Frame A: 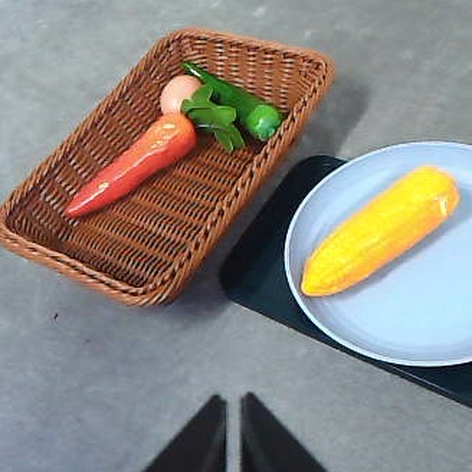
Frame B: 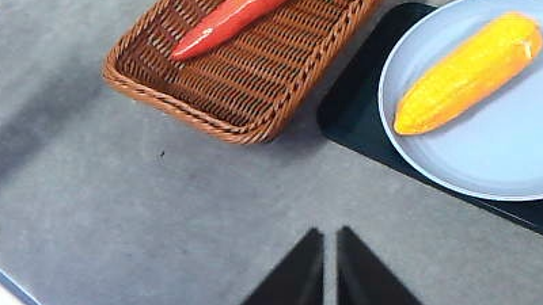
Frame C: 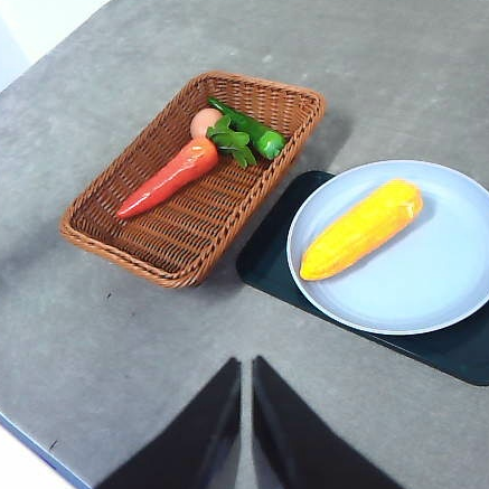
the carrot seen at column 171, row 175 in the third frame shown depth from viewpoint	0.570 meters
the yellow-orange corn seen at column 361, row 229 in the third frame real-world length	0.137 meters
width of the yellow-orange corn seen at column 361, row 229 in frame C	0.044 meters
